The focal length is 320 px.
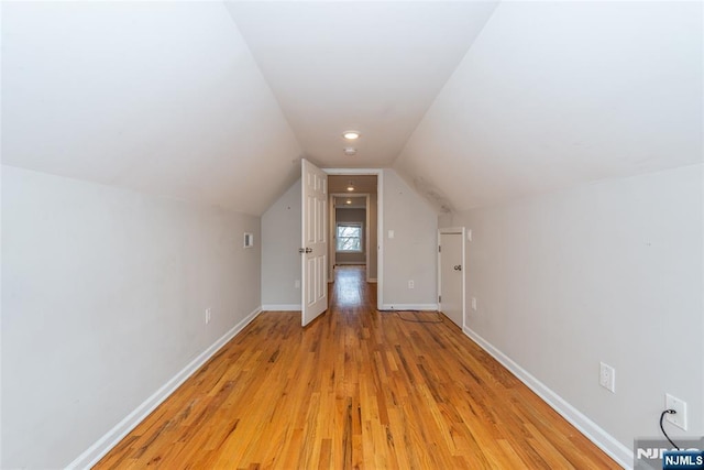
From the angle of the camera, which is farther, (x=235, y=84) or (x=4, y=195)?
(x=235, y=84)

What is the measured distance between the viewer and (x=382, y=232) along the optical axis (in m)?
4.35

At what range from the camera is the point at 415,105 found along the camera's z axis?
7.25 feet

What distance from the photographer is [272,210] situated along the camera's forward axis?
4371mm

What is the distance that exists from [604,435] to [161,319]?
99.4 inches

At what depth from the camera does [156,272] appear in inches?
77.4

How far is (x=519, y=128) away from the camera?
5.57ft

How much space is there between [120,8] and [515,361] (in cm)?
288

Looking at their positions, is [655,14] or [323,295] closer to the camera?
[655,14]

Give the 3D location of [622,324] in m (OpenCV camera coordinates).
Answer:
(1.27, 0.42, 1.48)

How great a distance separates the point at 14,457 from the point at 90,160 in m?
1.13

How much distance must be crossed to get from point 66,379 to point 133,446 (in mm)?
512

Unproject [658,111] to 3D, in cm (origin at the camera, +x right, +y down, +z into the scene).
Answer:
(108, -44, 112)

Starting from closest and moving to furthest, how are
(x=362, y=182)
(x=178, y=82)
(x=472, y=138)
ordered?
(x=178, y=82), (x=472, y=138), (x=362, y=182)

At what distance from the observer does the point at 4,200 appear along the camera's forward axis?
108 cm

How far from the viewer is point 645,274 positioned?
1374 mm

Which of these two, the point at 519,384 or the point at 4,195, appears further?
the point at 519,384

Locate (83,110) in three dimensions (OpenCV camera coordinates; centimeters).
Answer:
(-97, -45, 114)

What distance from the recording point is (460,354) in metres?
2.74

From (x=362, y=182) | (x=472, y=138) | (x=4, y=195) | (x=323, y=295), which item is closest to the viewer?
(x=4, y=195)

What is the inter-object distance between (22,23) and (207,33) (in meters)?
0.58

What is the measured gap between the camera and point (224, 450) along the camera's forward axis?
5.02ft

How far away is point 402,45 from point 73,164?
154 centimetres
